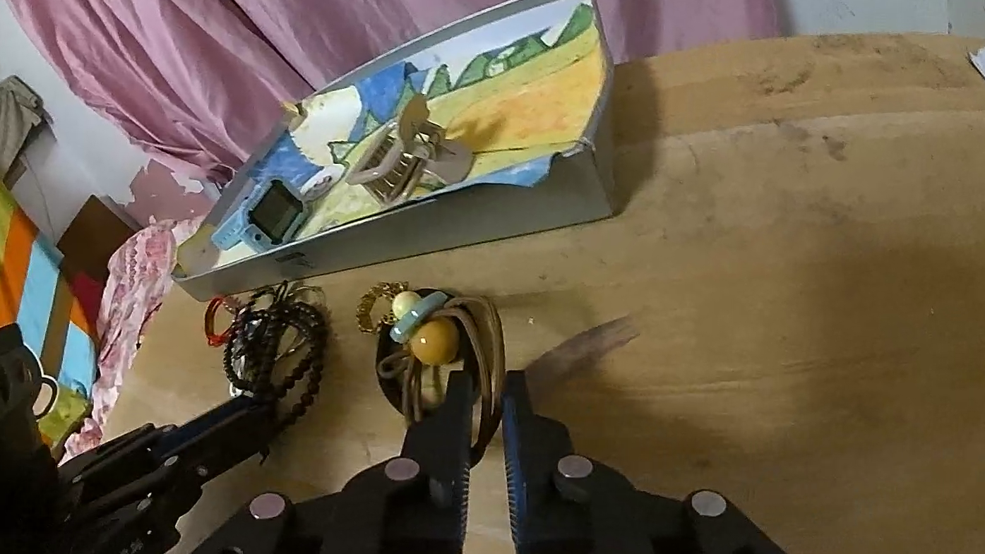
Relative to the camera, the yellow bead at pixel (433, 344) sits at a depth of 151 millimetres.
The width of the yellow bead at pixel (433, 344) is 17 millimetres.
